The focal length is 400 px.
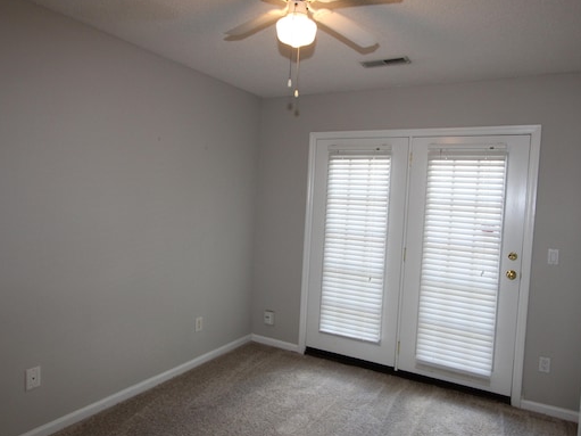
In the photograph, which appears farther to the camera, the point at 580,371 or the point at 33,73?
the point at 580,371

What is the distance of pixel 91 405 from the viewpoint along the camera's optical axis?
281cm

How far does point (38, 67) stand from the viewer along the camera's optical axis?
2.39 metres

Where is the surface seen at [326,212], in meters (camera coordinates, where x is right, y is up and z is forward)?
(0.35, 0.05, 3.81)

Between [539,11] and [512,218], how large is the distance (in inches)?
60.8

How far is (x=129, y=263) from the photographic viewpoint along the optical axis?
9.82 ft

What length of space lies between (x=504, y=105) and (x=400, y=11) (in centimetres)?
144

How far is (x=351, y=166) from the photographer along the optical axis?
3653 millimetres

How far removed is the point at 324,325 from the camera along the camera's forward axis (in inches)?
152

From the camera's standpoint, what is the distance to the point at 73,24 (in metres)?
2.53

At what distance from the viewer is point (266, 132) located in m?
4.15

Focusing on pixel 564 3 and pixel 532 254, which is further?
pixel 532 254

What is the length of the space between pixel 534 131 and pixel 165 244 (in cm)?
296

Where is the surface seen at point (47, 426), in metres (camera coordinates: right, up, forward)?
(-1.46, -1.25, 2.57)

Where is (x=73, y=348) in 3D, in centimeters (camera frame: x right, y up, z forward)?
(-137, -83, 268)

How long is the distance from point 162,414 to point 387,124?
9.29ft

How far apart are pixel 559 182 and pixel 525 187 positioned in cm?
22

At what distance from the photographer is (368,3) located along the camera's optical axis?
2008 mm

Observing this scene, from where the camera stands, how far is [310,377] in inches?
136

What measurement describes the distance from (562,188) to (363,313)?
6.23 feet

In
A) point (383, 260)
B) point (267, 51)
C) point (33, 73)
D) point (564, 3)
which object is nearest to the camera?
point (564, 3)

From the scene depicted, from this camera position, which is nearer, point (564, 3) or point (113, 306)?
point (564, 3)

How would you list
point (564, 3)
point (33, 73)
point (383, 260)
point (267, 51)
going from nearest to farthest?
point (564, 3) → point (33, 73) → point (267, 51) → point (383, 260)
